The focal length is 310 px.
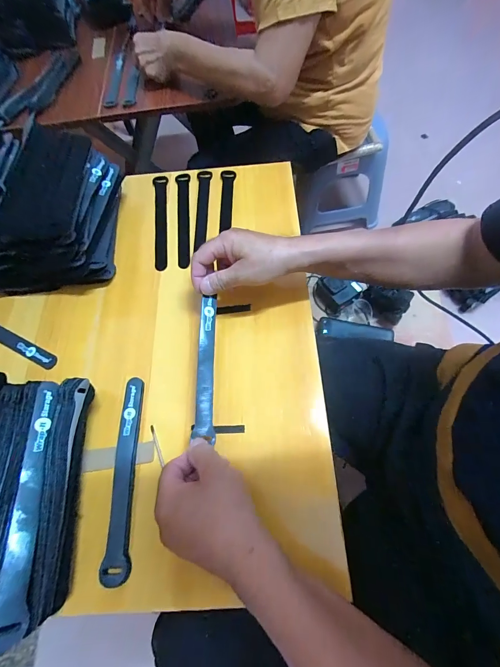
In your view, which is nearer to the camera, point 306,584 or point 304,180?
point 306,584

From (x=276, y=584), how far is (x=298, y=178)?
84.6cm

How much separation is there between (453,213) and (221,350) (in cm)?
100.2

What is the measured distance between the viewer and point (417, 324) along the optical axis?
67.3 cm

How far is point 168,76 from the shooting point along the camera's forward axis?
22.30 inches

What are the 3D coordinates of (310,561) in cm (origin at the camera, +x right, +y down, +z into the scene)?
(5.8, 21.2, 31.1)

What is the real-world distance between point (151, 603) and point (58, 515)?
0.399 feet

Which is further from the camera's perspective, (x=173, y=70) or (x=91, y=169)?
(x=173, y=70)

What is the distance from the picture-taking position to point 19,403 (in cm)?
34.5

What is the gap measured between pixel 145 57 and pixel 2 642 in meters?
0.795

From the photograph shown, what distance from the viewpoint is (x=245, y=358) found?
1.357 ft

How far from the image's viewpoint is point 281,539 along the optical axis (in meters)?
0.325

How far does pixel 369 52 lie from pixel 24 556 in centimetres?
89.8

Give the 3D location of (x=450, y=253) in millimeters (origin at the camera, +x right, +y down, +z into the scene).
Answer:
(233, -94, 348)

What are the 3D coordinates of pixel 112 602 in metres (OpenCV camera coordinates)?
(-0.128, 0.251, 0.323)

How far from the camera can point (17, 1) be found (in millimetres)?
609

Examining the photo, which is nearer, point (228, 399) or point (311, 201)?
point (228, 399)

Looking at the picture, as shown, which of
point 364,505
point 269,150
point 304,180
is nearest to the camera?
point 364,505

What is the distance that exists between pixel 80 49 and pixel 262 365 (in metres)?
0.795

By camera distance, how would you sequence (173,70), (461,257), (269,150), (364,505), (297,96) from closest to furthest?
(461,257), (364,505), (173,70), (297,96), (269,150)

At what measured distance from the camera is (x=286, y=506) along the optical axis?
0.343 m

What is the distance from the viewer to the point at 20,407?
0.342 metres

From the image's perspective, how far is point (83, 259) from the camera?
1.382 ft
